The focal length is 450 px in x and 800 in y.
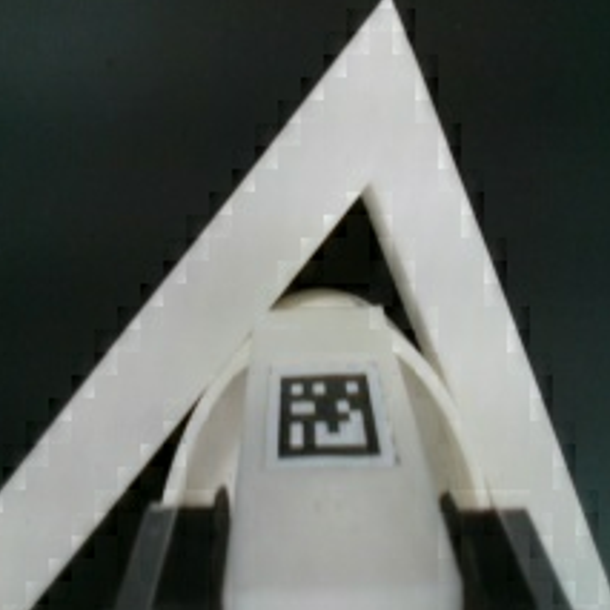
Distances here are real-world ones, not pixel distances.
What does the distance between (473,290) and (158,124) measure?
0.10m

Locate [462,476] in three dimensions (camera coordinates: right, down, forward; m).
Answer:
(0.047, 0.029, 0.135)

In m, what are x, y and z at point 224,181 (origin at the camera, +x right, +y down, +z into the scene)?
(-0.027, -0.024, 0.153)

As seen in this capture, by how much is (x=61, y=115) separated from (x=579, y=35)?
175 mm

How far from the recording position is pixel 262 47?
15.1 cm

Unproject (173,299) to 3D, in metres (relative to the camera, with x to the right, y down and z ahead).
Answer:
(-0.037, -0.001, 0.126)

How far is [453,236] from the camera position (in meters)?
0.13

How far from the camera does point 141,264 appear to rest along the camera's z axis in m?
0.15

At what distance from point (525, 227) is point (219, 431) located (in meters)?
0.11

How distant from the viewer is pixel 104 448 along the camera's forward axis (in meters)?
0.13

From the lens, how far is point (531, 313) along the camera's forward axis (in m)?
0.16

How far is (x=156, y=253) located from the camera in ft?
0.51

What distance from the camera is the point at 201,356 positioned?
0.13 m

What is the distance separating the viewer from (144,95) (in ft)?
0.49

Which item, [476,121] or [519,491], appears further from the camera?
[476,121]

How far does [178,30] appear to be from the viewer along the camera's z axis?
0.15 metres

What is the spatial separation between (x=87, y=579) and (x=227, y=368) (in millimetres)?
78

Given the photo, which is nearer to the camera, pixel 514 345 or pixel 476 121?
pixel 514 345

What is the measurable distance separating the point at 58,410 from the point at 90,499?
0.126 ft
